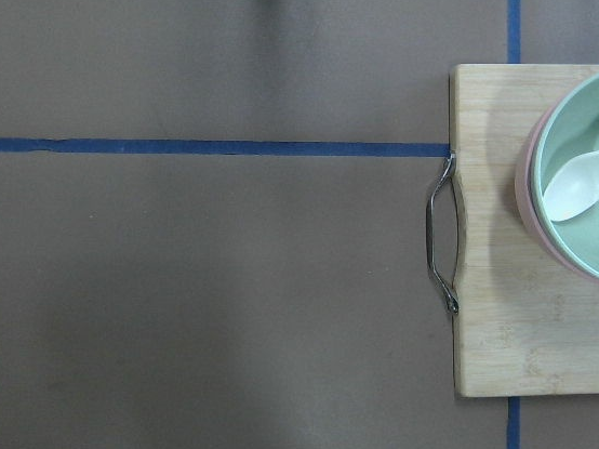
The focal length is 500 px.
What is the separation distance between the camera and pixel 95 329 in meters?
0.359

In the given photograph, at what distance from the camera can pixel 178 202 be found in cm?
36.3

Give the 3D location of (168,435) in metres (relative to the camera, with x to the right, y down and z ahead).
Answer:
(-0.094, 0.151, 0.358)

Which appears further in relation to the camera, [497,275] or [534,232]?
[497,275]

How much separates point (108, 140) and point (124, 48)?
67 mm

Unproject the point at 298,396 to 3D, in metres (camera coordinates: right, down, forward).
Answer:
(0.000, 0.125, 0.361)

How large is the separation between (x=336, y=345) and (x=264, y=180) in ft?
0.433

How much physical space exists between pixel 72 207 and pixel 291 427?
0.731 ft

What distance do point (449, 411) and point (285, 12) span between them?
0.317 metres

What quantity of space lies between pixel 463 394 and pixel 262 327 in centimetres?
15.2

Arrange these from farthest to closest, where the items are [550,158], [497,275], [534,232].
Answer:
[497,275] > [550,158] > [534,232]

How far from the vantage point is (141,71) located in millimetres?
366

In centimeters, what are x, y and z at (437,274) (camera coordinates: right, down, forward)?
(10.1, 3.7, 36.4)

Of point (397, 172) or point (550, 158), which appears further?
point (397, 172)

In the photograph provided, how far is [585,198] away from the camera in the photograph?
32.4 cm

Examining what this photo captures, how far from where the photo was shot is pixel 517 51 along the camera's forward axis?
1.228 ft

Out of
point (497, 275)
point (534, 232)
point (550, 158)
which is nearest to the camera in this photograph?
point (534, 232)

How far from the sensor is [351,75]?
1.213ft

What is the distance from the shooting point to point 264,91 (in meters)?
0.368

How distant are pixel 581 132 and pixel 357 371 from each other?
22.8cm

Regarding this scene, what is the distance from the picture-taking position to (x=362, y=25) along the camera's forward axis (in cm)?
37.1

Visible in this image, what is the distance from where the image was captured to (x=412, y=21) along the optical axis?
372mm
